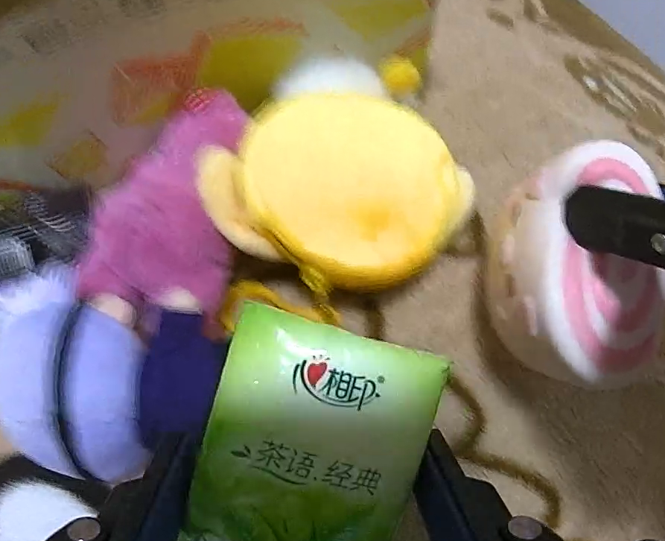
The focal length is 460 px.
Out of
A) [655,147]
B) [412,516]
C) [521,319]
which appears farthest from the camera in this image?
[655,147]

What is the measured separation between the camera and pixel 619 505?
0.16 metres

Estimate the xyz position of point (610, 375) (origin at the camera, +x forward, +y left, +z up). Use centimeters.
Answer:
(11.9, -8.5, -2.9)

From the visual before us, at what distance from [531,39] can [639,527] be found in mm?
339

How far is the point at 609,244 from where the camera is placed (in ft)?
0.37

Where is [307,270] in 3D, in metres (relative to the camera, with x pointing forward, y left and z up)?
(0.160, 0.009, 0.000)

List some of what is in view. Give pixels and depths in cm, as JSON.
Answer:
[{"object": "open cardboard box", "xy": [177, 37], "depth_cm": 16.3}, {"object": "green tissue pack", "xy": [310, 461], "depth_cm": 9.5}, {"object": "yellow plush", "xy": [348, 193], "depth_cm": 16.2}, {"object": "lavender plush", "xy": [56, 387], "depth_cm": 11.6}, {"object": "magenta plush", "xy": [162, 223], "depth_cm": 15.6}]

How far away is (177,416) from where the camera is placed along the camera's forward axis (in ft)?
0.42

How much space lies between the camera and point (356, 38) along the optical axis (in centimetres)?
20.2

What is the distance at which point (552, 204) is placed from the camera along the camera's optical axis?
0.13 m

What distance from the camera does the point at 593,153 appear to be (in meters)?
0.13

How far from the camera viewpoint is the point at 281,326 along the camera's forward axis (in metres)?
0.10

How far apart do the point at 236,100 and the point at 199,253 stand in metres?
0.07

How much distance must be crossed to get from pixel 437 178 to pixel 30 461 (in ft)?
0.66

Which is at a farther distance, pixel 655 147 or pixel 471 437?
pixel 655 147

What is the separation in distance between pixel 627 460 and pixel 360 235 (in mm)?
161

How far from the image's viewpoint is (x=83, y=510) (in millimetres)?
139

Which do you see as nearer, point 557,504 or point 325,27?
point 557,504
